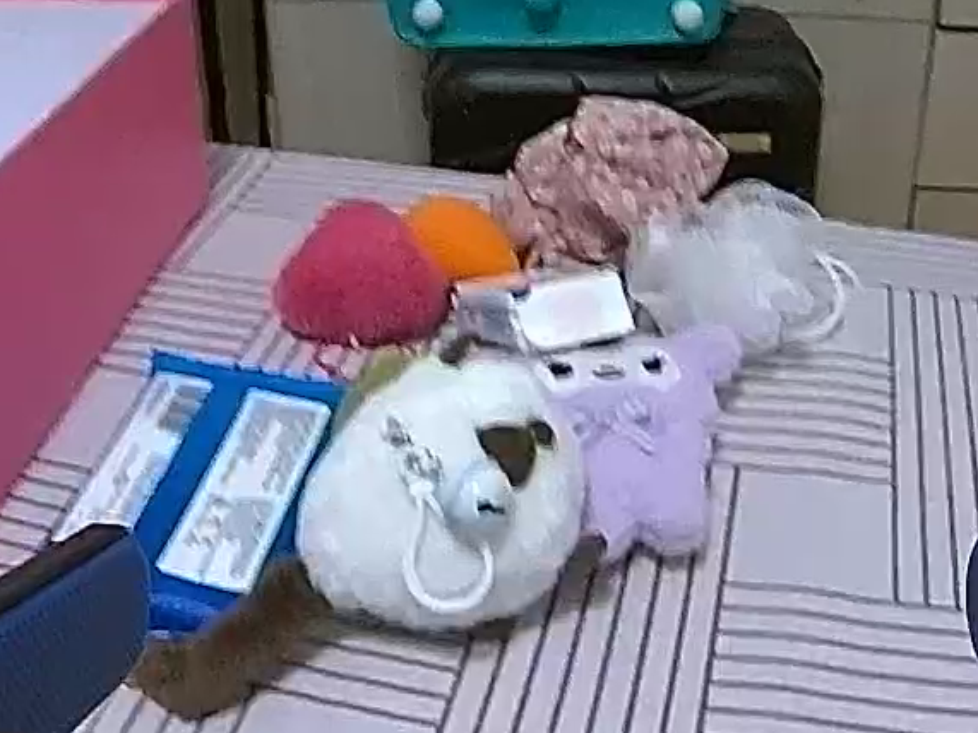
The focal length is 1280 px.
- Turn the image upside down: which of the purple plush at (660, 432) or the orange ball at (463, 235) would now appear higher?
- the purple plush
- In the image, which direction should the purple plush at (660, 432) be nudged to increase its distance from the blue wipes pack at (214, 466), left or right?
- right
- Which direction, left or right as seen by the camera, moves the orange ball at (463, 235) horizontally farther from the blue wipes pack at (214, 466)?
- right
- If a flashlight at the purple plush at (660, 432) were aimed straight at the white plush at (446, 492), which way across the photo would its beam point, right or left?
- left
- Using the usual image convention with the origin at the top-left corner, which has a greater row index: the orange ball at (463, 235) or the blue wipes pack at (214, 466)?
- the blue wipes pack
